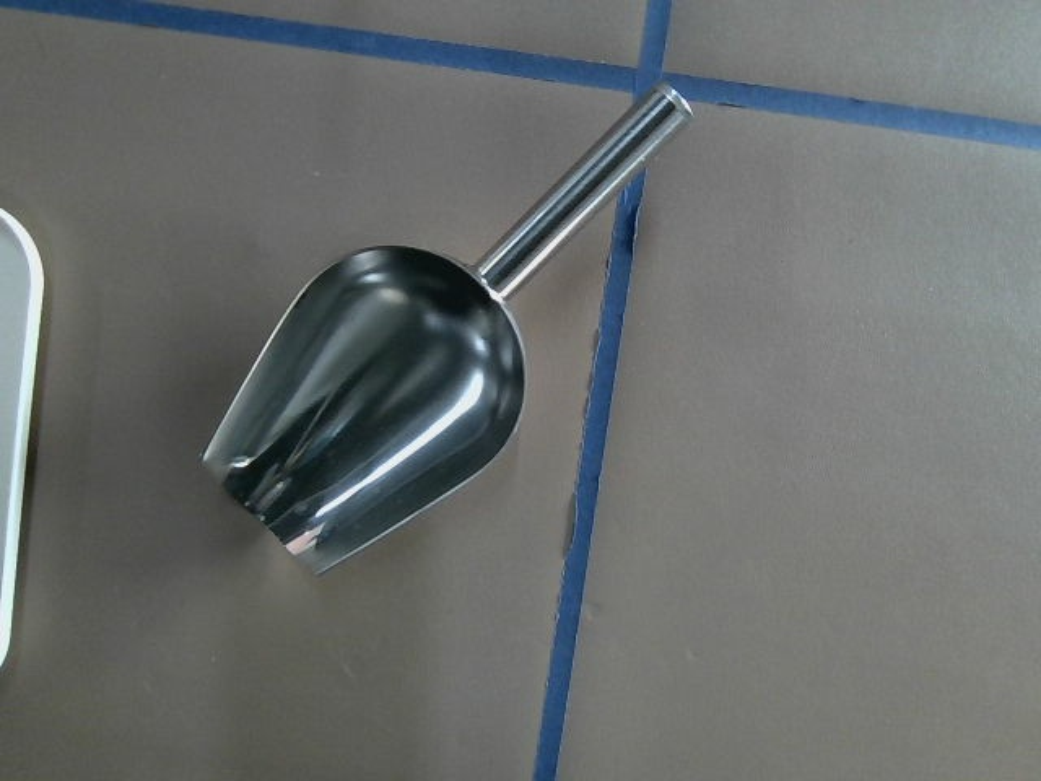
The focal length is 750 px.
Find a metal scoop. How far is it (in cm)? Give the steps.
Position in the image: (381, 394)
Opposite edges: (256, 515), (677, 94)
Size in the image = sqrt((677 - 256)**2 + (515 - 94)**2) = 595 px
Real size ~ 23.8 cm
Depth = focal length * real size / size in the image = 750 * 23.8 / 595 = 30.0 cm
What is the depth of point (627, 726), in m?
0.34
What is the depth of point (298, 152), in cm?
31.9
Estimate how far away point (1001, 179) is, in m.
0.32
